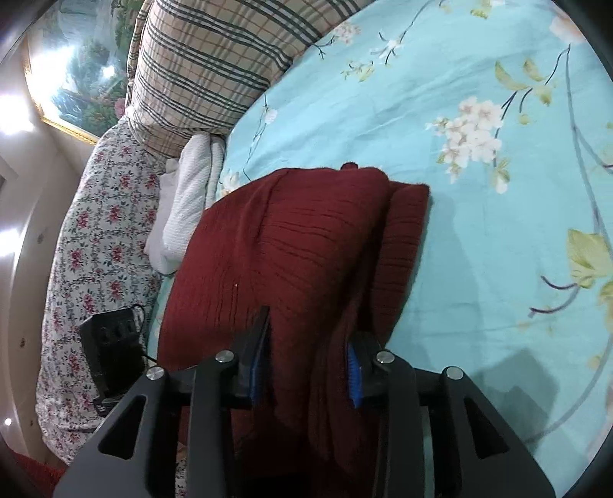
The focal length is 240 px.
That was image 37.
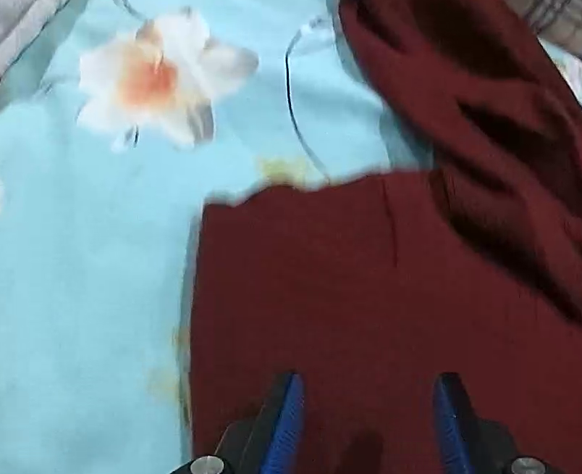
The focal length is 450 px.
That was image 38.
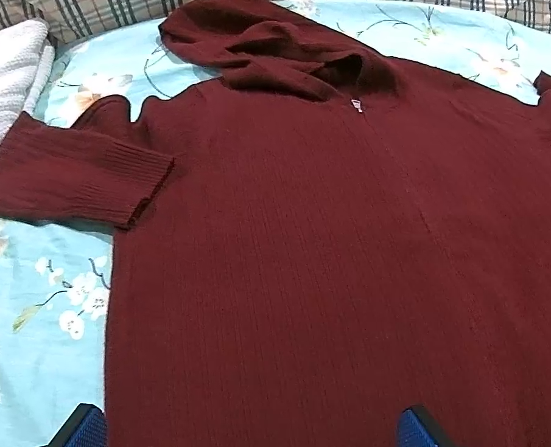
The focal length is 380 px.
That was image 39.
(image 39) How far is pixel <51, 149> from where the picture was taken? Approx. 34.0 cm
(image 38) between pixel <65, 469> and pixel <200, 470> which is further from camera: Pixel <65, 469>
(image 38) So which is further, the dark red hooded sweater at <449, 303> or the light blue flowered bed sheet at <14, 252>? The dark red hooded sweater
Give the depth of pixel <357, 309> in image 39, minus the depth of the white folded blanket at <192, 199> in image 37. -24.0 cm
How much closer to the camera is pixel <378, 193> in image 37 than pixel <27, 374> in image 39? 7.4 cm
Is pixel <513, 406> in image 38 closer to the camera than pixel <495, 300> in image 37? No
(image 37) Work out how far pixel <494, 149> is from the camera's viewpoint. Approx. 10.3 cm
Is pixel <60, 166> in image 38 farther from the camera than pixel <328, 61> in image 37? No
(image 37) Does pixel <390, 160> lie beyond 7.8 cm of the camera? Yes
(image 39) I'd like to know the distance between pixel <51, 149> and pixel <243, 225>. Approx. 23.2 cm
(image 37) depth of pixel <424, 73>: Approx. 14.0 cm
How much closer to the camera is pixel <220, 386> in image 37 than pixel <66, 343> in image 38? 9.0 cm
